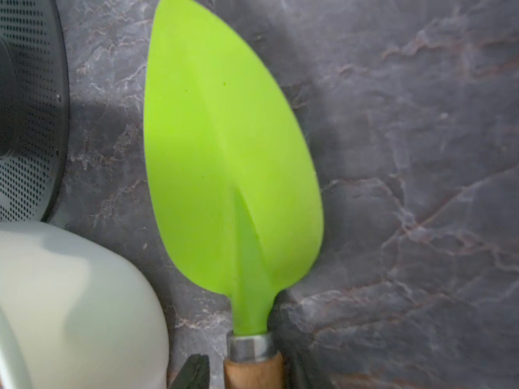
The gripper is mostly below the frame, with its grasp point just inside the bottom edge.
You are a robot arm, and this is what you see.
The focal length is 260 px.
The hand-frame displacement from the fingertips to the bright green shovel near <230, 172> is 0.3 inches left, 2.6 inches up and 0.7 inches forward.
